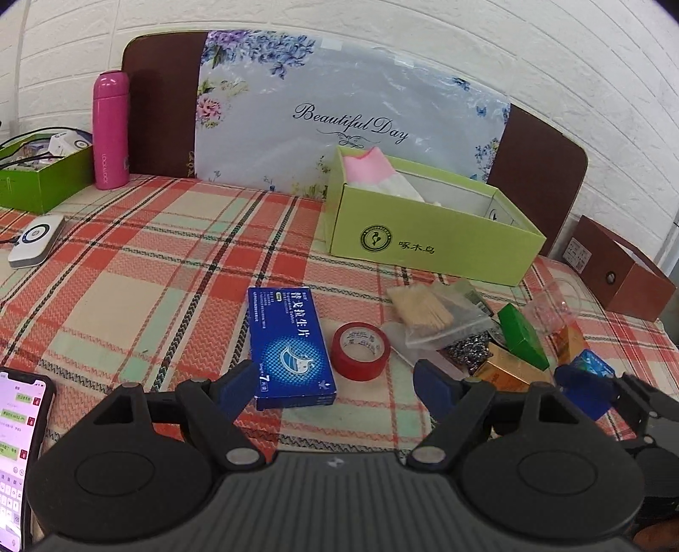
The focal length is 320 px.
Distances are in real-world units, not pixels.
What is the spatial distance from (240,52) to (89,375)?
1.468 ft

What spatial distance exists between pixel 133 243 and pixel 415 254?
325 millimetres

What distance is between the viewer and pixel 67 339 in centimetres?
18.8

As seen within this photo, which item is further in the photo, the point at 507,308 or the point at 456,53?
the point at 456,53

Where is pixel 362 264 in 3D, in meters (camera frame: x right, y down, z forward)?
(0.032, -0.025, 0.358)

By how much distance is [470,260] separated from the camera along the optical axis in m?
0.37

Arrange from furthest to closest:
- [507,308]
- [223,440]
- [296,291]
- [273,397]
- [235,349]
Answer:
[507,308] → [296,291] → [235,349] → [273,397] → [223,440]

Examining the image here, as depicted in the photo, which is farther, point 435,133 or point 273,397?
point 435,133

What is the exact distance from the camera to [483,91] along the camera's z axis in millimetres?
383

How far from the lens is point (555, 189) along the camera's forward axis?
46.1 cm

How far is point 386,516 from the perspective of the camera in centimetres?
4.4

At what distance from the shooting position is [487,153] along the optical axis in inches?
17.20

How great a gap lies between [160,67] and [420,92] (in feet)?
1.35

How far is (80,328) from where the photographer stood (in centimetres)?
20.0

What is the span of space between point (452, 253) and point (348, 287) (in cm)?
13.9

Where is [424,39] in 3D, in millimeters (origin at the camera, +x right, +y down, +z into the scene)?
(136, -375, 354)

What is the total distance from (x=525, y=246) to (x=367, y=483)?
15.54 inches

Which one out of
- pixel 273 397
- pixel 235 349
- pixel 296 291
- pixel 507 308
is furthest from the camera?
pixel 507 308

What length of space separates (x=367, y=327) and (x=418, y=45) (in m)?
0.42

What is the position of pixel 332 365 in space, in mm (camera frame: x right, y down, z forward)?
(-1, 61, 242)

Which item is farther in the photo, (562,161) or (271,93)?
(562,161)

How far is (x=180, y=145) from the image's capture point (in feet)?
1.44

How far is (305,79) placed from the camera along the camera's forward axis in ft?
1.25
